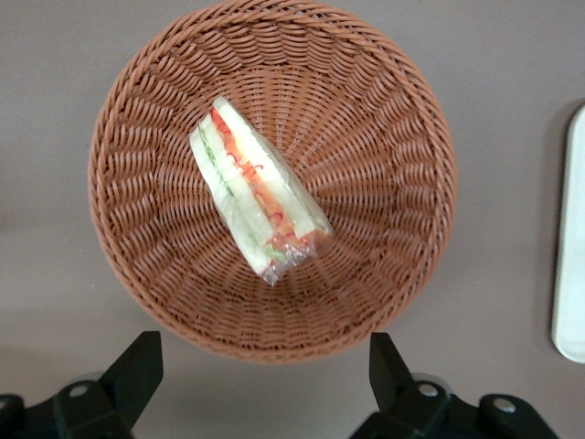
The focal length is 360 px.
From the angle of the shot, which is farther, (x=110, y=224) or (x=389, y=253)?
(x=389, y=253)

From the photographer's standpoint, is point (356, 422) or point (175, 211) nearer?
point (175, 211)

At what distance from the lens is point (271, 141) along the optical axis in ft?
1.014

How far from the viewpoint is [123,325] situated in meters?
0.366

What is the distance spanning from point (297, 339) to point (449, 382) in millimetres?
186

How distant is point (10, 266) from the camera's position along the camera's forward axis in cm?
35.2

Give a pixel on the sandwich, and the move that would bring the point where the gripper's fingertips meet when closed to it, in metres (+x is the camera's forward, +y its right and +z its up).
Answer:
(256, 187), offset (0.071, -0.013, 0.077)

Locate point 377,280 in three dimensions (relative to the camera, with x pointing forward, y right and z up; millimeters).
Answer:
(319, 75, -50)

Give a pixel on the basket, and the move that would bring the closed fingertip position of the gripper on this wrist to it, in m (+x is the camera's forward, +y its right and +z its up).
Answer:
(402,265), offset (0.142, 0.105, 0.017)

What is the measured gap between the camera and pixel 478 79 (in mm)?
310

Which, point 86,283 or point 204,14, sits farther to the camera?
point 86,283

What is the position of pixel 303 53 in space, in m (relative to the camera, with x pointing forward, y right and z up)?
(0.283, 0.007, 0.137)

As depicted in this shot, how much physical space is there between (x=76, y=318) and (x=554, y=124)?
19.68 inches

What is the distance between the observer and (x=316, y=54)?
27.9cm

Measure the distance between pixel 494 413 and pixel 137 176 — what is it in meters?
0.300

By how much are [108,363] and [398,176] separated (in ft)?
1.160

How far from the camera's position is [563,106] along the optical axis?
315mm

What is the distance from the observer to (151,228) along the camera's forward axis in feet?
1.059

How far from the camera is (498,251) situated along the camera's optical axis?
34.6 centimetres
